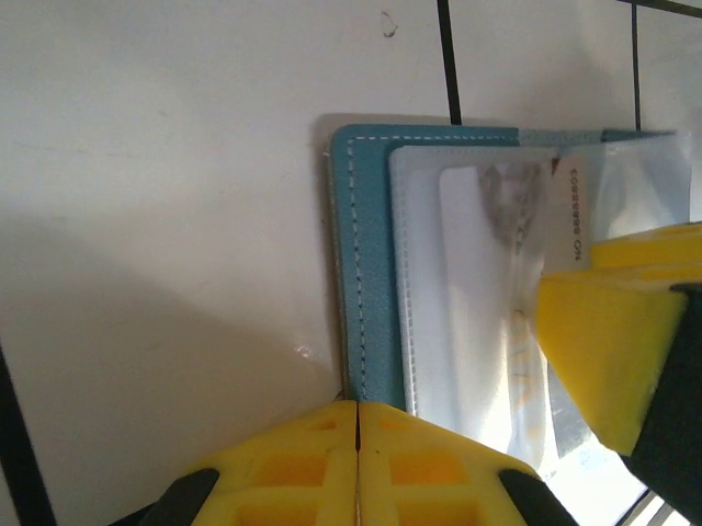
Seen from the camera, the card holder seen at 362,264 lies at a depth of 8.8 cm.
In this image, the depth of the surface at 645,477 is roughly 7.9 cm.
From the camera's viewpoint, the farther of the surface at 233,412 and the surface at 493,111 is the surface at 493,111.
